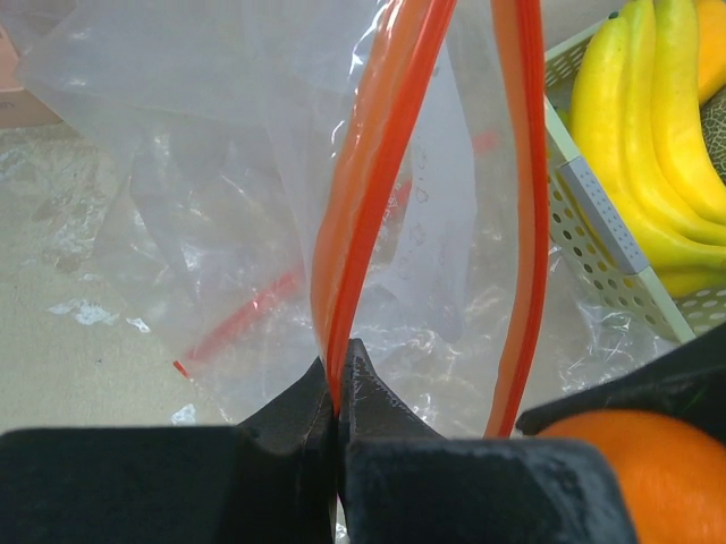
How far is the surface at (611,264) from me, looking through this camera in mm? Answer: About 292 millimeters.
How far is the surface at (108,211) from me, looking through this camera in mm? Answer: About 292 millimeters.
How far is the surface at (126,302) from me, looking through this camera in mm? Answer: About 288 millimeters.
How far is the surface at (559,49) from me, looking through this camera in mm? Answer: About 269 millimeters.
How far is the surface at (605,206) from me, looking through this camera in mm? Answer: About 261 millimeters.
